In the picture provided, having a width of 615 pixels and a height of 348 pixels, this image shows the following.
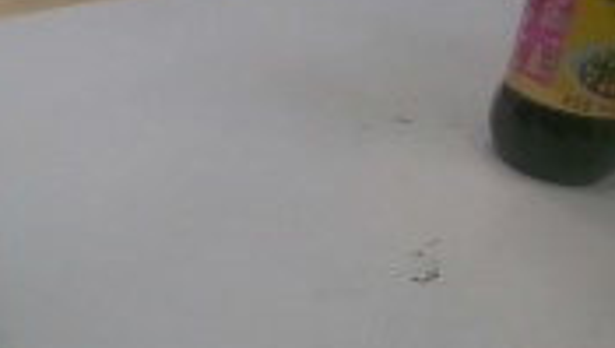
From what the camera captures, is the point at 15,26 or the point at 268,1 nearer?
the point at 15,26

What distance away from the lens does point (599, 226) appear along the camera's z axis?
321 mm

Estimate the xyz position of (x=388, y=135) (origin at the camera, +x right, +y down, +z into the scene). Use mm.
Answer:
(38, -18, 370)

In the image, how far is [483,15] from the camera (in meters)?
0.57

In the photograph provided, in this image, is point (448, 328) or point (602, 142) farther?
point (602, 142)

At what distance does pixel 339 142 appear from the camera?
0.36 metres

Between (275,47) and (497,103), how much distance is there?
0.496ft

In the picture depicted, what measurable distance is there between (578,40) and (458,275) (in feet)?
0.38

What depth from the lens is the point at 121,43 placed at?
0.43 metres

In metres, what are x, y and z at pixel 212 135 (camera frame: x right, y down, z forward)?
(-0.044, -0.017, 0.347)

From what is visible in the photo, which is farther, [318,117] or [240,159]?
[318,117]

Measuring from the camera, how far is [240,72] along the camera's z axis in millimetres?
417

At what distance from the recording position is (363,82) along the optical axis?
42.6cm

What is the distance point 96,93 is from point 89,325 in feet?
0.56

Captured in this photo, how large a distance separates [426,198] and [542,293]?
0.07m

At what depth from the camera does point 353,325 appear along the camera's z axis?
245 mm

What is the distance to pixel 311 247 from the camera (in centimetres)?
28.0

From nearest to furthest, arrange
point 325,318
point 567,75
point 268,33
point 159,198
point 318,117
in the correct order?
point 325,318 < point 159,198 < point 567,75 < point 318,117 < point 268,33

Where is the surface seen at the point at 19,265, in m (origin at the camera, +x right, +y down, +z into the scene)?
(-0.096, 0.031, 0.248)

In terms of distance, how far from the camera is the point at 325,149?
350 mm

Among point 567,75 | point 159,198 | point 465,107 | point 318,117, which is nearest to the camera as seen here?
point 159,198

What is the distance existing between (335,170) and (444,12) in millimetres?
268

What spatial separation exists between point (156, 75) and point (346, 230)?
6.25 inches
